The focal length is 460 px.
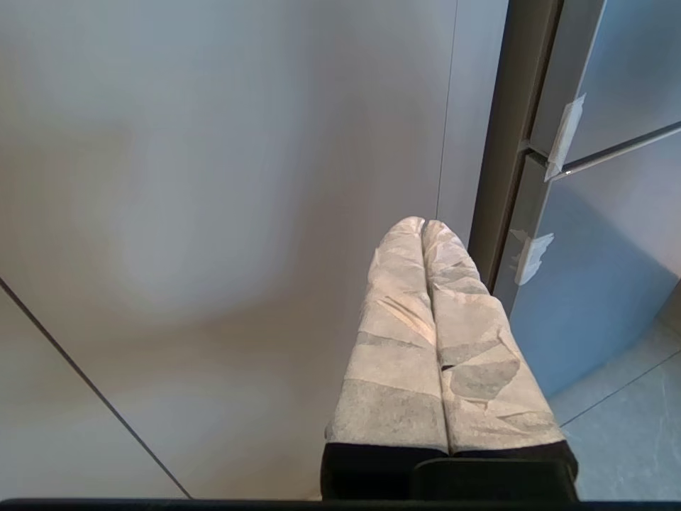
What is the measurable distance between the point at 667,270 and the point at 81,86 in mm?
1117

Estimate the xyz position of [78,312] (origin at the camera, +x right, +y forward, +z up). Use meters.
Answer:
(-0.258, 0.478, -0.056)

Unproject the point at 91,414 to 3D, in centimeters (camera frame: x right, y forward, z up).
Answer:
(-29.8, 57.9, -19.2)

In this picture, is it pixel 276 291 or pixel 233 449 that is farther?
pixel 233 449

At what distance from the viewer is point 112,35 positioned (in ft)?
1.115

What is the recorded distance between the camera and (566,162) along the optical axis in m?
0.544

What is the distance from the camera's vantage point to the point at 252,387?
2.280ft

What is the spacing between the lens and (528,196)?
603 mm

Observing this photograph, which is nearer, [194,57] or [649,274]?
[194,57]

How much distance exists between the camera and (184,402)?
0.647 metres

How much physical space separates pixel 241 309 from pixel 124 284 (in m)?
0.140

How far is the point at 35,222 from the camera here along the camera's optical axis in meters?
0.403

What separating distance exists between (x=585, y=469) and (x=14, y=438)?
1.114 meters

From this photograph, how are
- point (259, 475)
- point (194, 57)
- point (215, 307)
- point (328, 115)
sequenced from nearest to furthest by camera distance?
1. point (194, 57)
2. point (328, 115)
3. point (215, 307)
4. point (259, 475)

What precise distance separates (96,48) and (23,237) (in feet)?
0.566

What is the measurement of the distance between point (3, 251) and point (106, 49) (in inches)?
7.62

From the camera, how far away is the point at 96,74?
35.2 cm

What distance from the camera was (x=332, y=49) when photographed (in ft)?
1.360

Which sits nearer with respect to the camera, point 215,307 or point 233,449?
point 215,307

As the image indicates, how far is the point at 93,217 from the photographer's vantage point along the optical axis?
42.2 cm

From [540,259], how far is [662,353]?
89.6 centimetres

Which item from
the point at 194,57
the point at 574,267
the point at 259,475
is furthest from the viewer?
the point at 259,475

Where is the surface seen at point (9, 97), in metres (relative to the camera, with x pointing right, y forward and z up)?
(-0.227, 0.340, 0.109)
